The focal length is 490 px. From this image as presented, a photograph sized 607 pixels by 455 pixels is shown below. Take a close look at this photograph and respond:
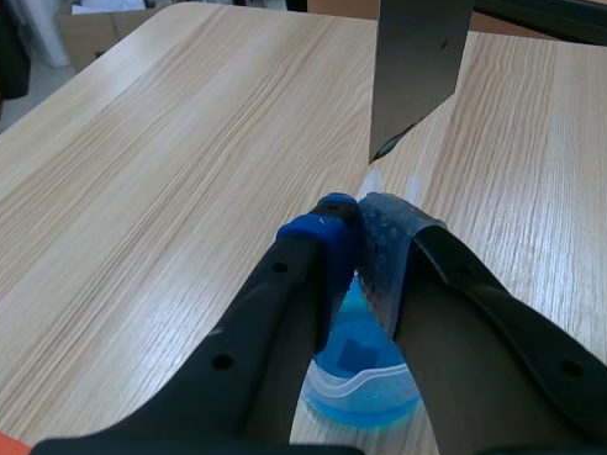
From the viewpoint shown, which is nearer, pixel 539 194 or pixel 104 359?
pixel 104 359

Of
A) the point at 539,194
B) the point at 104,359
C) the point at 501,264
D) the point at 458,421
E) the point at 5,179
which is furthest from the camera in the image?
the point at 5,179

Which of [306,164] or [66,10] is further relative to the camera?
[66,10]

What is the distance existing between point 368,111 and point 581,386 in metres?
0.410

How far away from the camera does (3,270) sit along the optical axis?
34.6 cm

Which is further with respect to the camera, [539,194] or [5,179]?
[5,179]

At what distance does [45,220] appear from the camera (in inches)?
14.92

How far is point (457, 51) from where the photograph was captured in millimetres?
148

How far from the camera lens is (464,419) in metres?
0.084

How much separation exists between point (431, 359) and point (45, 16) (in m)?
2.479

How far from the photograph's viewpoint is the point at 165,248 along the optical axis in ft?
1.147

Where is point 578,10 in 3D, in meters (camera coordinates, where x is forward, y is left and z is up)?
(0.567, -0.329, 0.261)

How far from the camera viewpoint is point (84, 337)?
0.995ft

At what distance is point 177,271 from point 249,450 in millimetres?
299

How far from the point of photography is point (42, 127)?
46.9 centimetres

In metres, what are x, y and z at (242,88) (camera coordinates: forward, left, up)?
(0.494, 0.062, 0.142)

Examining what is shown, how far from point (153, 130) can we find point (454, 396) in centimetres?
42.1

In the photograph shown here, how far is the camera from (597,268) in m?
0.312

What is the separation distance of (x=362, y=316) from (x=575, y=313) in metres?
0.132

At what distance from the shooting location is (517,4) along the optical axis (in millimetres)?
617

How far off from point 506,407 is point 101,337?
0.924 ft

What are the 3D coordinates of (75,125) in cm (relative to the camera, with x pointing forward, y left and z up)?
(46.7, 21.9, 9.9)

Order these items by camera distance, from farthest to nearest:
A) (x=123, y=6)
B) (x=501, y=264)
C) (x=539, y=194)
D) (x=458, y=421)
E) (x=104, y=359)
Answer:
(x=123, y=6) > (x=539, y=194) > (x=501, y=264) > (x=104, y=359) > (x=458, y=421)
